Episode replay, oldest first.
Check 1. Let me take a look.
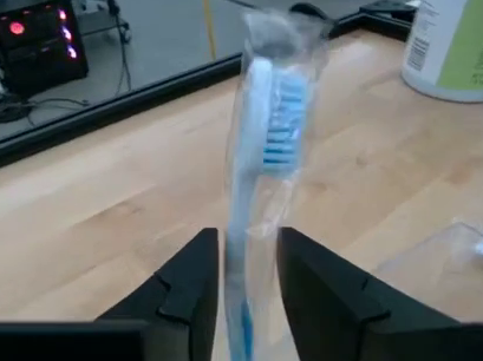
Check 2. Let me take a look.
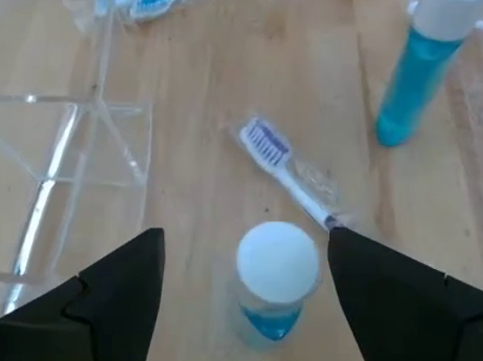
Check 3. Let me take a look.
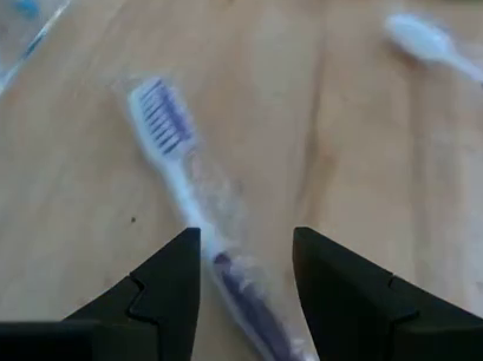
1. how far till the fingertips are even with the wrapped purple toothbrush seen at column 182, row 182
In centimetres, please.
2.4 cm
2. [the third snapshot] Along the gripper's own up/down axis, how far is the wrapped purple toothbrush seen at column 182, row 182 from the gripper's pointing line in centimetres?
up 0.8 cm
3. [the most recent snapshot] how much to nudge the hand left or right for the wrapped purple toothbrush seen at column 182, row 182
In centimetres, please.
left 1.9 cm
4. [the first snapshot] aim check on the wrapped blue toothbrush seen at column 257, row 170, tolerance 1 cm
no
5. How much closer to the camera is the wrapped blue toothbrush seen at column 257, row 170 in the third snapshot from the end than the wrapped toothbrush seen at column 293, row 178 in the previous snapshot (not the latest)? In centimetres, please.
9.5 cm
